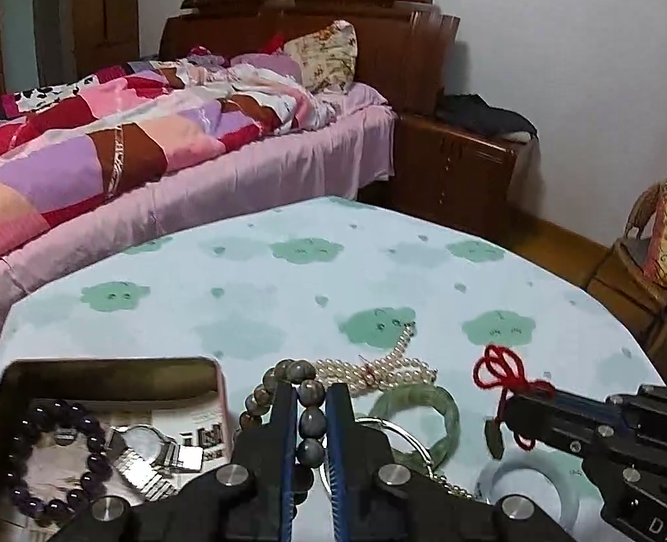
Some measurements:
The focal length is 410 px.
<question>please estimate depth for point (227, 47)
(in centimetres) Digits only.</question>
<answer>203.5</answer>
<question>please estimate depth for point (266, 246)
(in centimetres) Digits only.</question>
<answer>40.0</answer>
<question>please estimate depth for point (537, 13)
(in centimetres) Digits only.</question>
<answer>133.2</answer>
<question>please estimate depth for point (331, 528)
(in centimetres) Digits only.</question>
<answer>18.8</answer>
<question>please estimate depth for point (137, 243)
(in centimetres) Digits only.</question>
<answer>81.4</answer>
